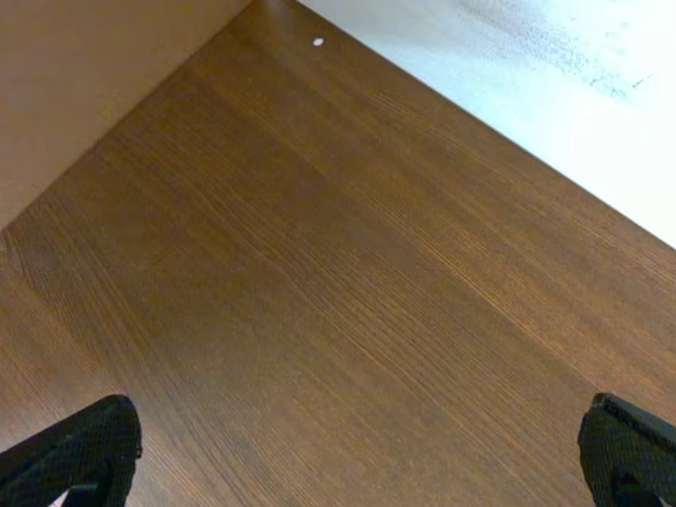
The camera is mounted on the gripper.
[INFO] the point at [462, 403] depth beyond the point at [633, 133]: 0.051 meters
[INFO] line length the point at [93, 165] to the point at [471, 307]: 0.426 meters
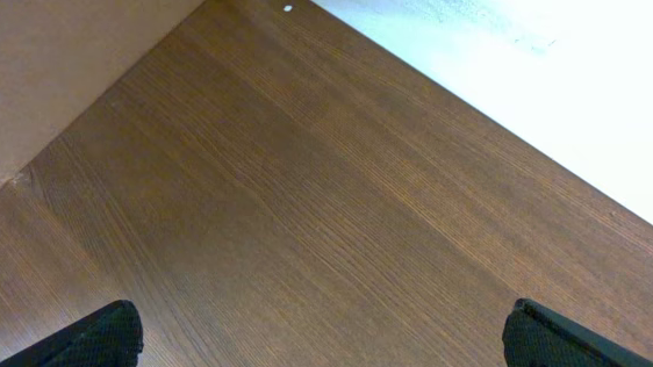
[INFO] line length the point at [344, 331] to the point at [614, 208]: 0.321 meters
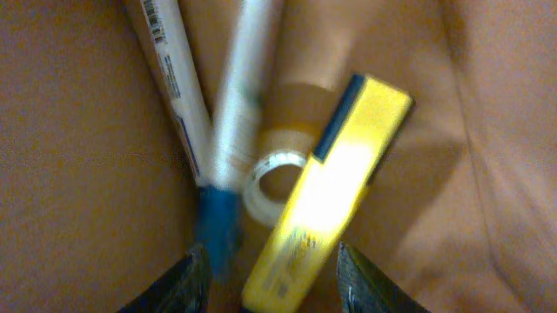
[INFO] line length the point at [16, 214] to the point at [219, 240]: 0.080 meters
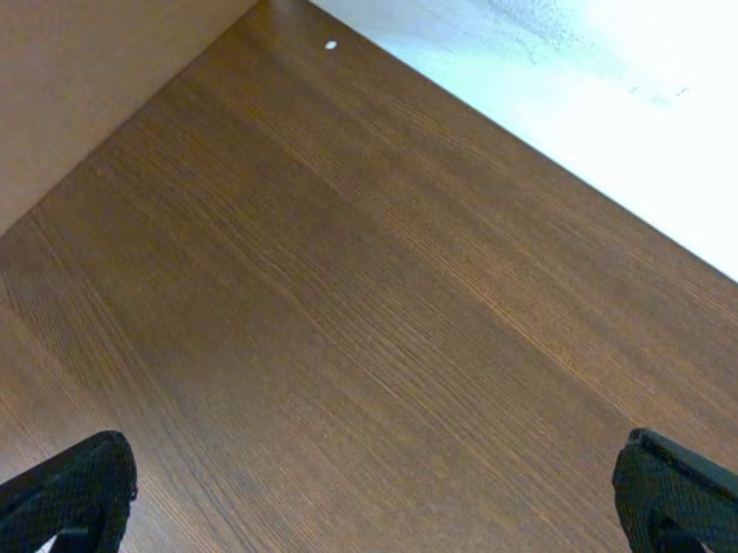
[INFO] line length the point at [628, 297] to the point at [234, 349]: 0.337 meters
